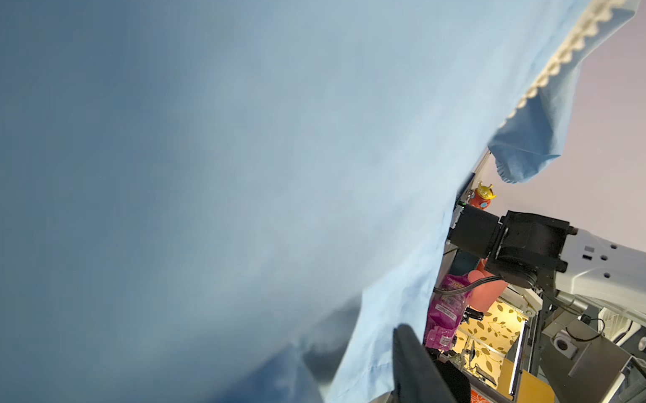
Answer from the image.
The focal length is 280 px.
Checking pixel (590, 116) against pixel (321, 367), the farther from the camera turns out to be pixel (590, 116).
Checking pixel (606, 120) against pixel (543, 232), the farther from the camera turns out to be pixel (606, 120).
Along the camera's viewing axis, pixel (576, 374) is 0.644m out.
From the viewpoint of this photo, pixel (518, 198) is 0.636m away.
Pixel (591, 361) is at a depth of 0.627m.
